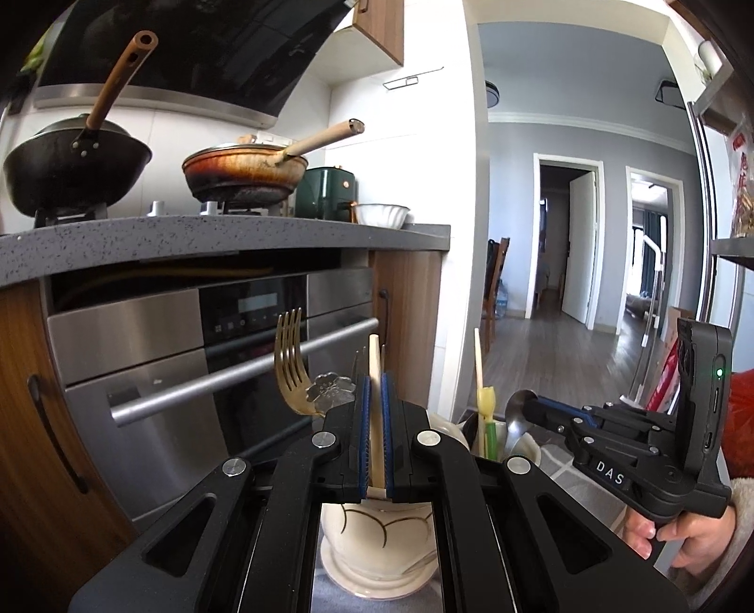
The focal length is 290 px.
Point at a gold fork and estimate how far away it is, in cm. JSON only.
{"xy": [291, 375], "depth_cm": 15.1}
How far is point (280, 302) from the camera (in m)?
0.42
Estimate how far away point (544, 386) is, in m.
1.53
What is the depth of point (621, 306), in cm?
254.8
